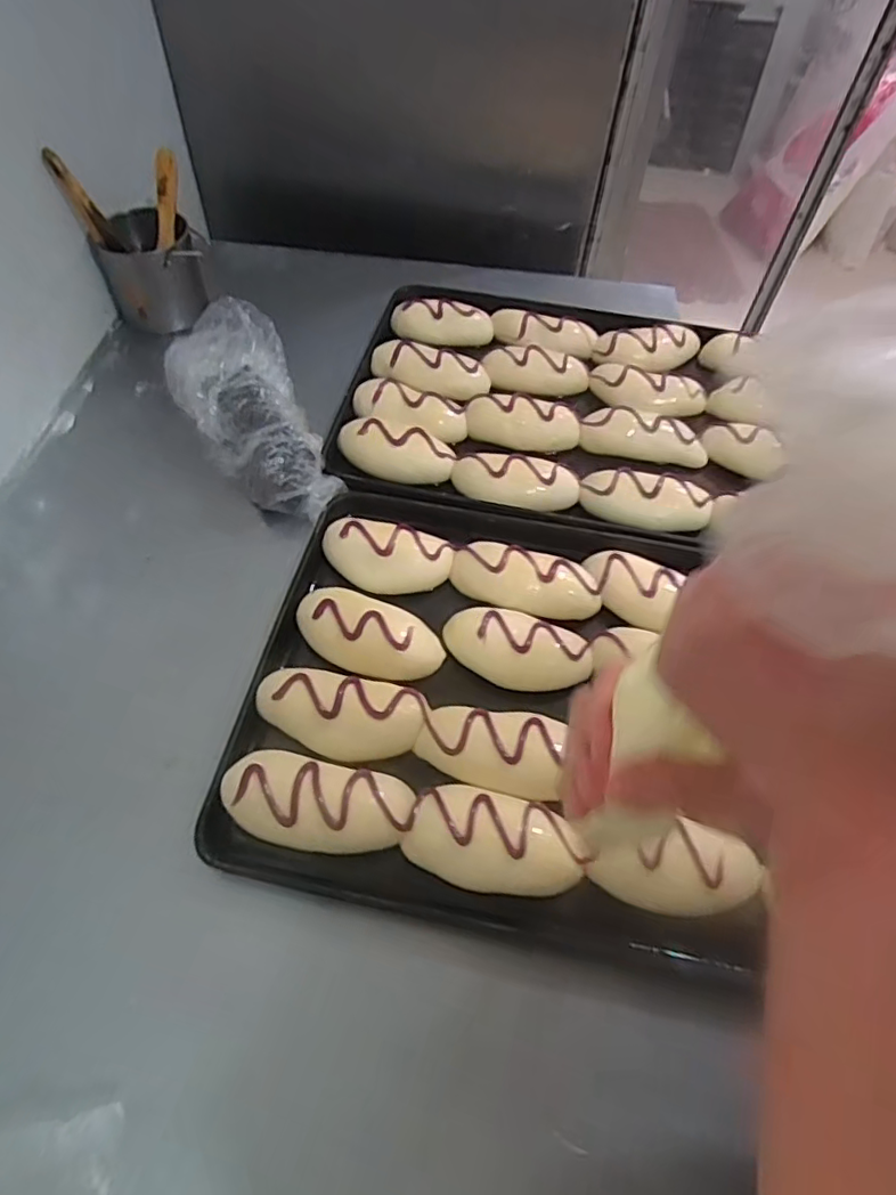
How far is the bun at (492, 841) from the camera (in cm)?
52.9
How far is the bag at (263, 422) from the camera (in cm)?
76.4
